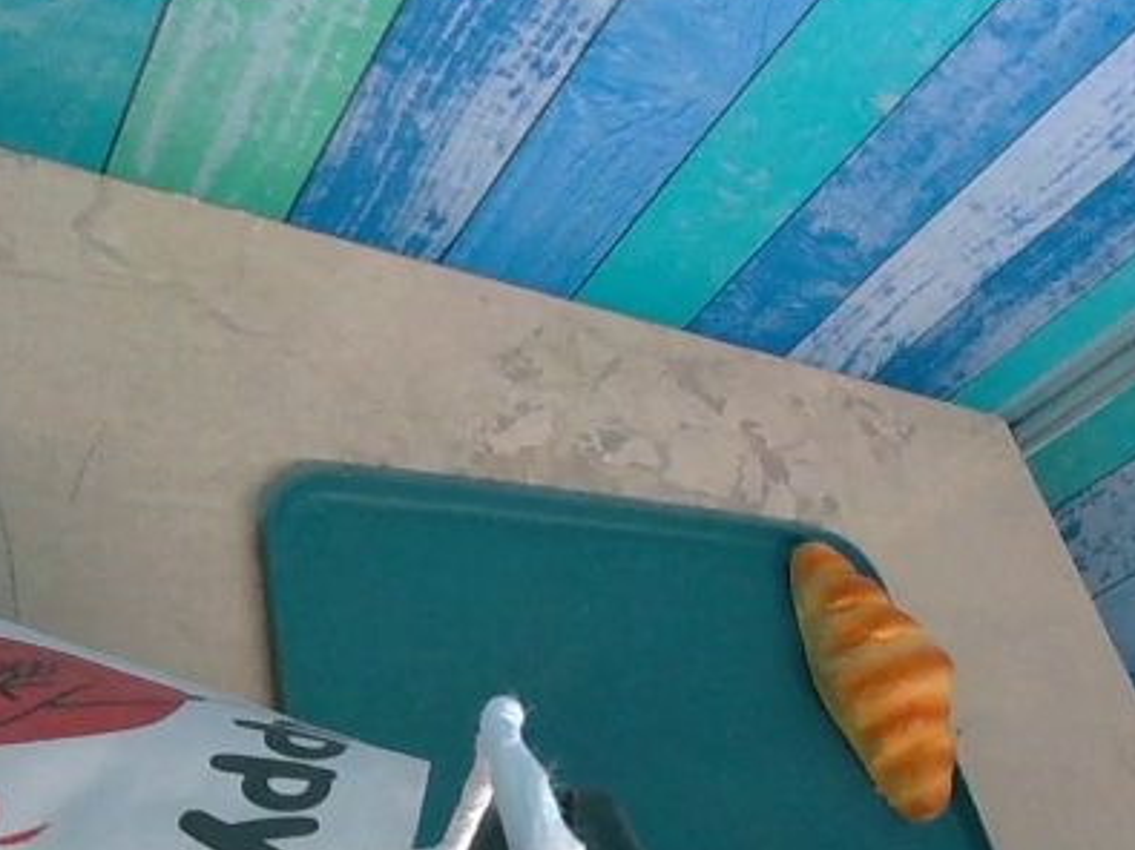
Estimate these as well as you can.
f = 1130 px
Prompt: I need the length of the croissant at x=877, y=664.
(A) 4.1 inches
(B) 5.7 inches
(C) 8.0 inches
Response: B

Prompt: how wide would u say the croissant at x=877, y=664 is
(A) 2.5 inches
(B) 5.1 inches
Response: A

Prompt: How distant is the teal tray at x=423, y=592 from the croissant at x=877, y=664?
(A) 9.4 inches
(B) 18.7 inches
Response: A

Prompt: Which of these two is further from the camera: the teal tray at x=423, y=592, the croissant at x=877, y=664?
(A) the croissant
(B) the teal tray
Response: A

